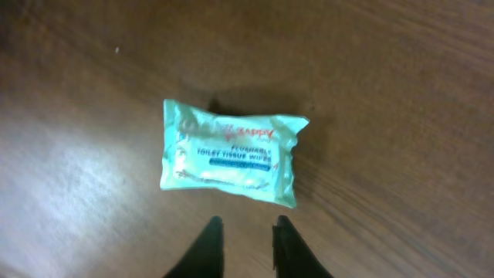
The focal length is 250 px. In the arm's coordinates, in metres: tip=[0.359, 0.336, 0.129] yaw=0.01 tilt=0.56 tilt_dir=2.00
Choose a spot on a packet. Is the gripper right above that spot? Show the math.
Packet: at (227, 154)
Spot straight below the gripper: (278, 192)
Offset right in the picture ≈ -0.040 m
Offset up in the picture ≈ 0.029 m
Picture right, in the arm's axes = (cos(yaw), sin(yaw)) = (cos(0.01), sin(0.01)) = (1.000, 0.010)
Picture up, in the arm's axes = (-sin(yaw), cos(yaw)) = (-0.010, 1.000)
Move = offset right * picture right + offset up * picture up = -0.040 * (1.000, 0.010) + 0.029 * (-0.010, 1.000) = (-0.040, 0.029) m
Goal = tip + move = (0.359, 0.336) + (-0.040, 0.029) = (0.319, 0.365) m
Length of the move = sqrt((-0.040)^2 + 0.029^2) = 0.049 m
Lined up (within 0.02 m)? 0.049 >= 0.02, so no
